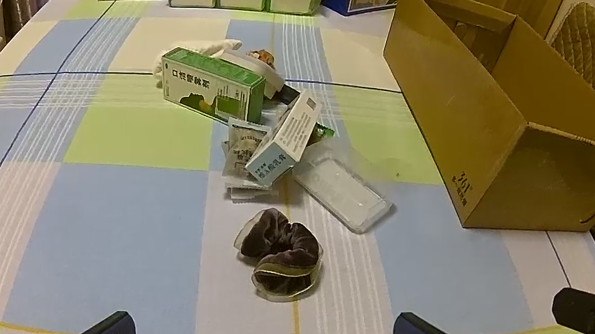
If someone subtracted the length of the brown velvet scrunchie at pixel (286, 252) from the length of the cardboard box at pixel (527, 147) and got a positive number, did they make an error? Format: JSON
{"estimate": "no"}

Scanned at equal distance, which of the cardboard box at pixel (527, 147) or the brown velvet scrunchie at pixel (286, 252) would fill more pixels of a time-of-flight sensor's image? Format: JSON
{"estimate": "the cardboard box"}

